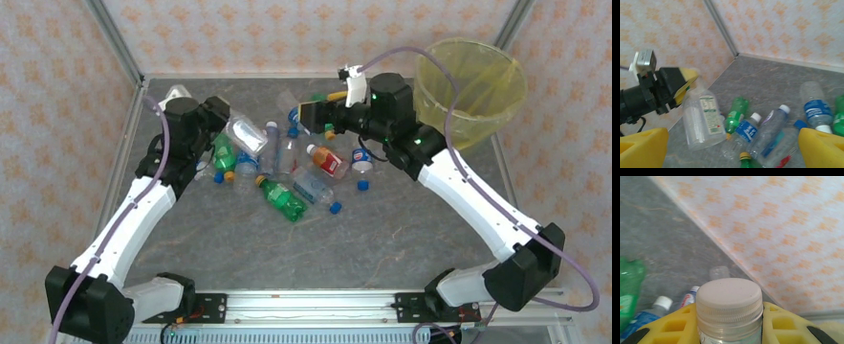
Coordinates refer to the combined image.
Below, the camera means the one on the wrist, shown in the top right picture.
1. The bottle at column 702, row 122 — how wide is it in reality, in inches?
2.7in
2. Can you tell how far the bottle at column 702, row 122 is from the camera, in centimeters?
23.6cm
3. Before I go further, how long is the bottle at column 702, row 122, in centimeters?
11.4cm
